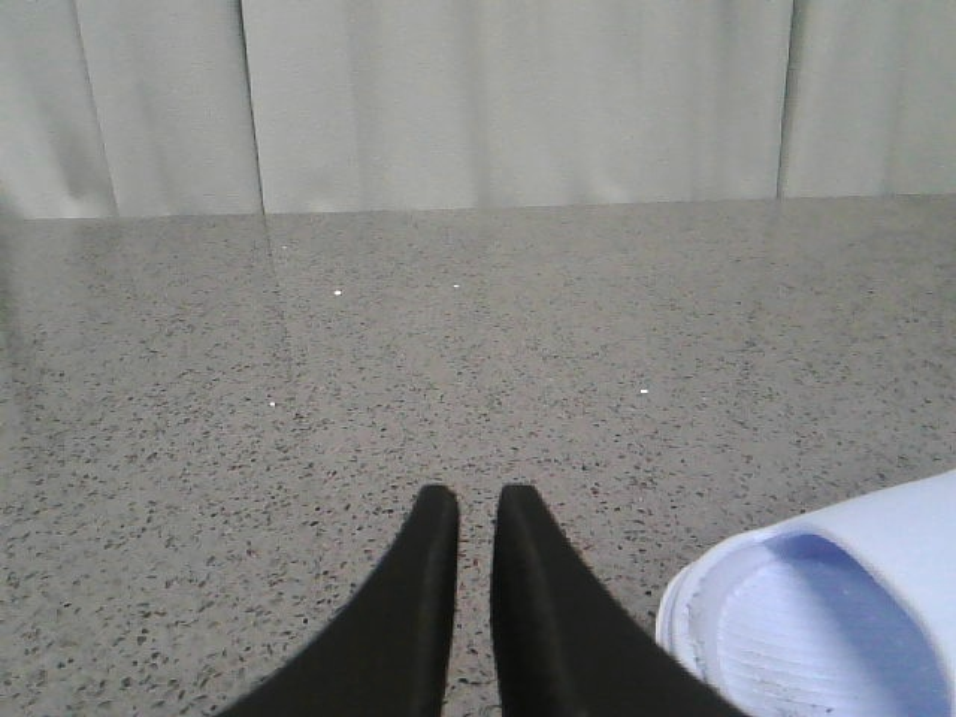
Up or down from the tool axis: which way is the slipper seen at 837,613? Down
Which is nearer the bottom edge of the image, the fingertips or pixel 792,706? Pixel 792,706
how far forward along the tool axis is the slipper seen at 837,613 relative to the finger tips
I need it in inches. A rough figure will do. 2 in
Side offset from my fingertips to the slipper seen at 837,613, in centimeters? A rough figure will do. Right by 9 cm
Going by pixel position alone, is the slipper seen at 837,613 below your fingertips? Yes
